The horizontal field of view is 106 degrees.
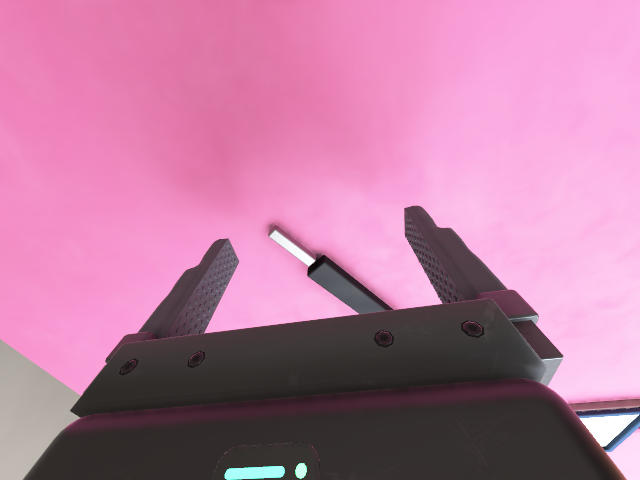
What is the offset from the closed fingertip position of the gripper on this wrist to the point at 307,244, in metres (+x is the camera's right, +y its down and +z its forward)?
(-0.008, 0.006, 0.047)

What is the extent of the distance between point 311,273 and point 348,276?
0.034 metres

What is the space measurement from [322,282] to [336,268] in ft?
0.057

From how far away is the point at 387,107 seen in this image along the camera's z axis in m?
0.148

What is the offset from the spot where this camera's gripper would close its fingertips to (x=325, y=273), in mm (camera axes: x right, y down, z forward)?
(7, 30, 48)

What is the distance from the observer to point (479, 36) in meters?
0.129

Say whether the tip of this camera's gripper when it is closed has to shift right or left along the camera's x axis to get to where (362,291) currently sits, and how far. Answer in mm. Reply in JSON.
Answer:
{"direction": "right", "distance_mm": 41}

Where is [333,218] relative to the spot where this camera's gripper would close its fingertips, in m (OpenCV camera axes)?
(0.013, -0.015, 0.034)

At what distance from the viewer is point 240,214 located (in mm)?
188

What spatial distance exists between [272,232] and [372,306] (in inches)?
4.51

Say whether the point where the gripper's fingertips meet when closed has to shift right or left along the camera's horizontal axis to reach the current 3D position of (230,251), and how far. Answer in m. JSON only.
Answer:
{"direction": "left", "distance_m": 0.055}

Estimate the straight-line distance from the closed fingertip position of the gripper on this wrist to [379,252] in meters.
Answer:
0.074

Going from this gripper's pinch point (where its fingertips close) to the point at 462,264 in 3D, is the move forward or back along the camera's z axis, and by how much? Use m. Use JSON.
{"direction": "back", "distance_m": 0.062}

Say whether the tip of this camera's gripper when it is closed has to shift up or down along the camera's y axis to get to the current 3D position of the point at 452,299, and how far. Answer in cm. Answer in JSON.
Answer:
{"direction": "down", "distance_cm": 2.5}

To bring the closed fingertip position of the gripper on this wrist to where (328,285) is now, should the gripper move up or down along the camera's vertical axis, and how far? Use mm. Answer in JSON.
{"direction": "down", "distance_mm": 42}

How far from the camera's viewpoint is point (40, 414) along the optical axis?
1.088 meters

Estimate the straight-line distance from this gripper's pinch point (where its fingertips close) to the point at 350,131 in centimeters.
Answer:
7.1

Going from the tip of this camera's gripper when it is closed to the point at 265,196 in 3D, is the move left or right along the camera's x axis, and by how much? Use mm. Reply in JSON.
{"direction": "left", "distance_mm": 38}

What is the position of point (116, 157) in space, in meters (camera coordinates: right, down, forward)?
(-0.141, -0.057, 0.166)

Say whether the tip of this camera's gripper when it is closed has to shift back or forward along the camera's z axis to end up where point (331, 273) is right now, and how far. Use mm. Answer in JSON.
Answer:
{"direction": "forward", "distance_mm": 48}
